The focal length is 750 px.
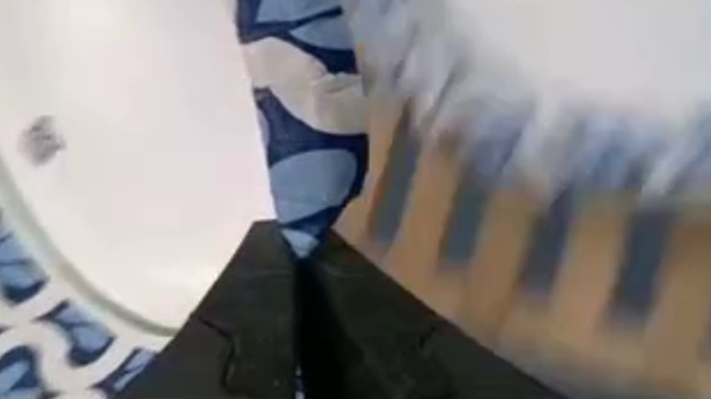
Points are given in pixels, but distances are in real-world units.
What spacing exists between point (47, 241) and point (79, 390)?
39 millimetres

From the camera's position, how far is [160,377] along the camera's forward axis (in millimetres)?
63

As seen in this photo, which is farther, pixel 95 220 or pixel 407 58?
pixel 407 58

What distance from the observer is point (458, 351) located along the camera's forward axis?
0.237ft

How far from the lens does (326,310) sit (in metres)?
0.08

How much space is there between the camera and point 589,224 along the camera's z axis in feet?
0.83

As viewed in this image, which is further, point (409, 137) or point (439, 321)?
point (409, 137)

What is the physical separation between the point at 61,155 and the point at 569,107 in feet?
0.53

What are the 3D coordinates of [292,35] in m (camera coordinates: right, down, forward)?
(-0.008, -0.020, 0.091)

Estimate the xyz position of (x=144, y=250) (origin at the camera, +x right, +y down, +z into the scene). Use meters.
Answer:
(-0.048, 0.012, 0.167)

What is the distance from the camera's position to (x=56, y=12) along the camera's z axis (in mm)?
168

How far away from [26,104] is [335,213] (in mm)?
117

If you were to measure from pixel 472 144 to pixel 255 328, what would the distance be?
8.02 inches

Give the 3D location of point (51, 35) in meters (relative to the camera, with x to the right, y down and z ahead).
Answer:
(-0.074, -0.040, 0.170)

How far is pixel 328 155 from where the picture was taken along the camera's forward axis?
93 mm

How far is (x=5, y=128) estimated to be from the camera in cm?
17.9

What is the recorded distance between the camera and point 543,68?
10.18 inches

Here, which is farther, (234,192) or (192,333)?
(234,192)

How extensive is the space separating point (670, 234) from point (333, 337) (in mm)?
189

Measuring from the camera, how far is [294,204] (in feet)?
0.31

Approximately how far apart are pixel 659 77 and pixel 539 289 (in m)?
0.07

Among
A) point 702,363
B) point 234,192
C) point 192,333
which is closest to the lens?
point 192,333

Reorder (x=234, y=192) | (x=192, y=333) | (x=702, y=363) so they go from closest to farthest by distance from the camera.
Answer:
(x=192, y=333) < (x=234, y=192) < (x=702, y=363)
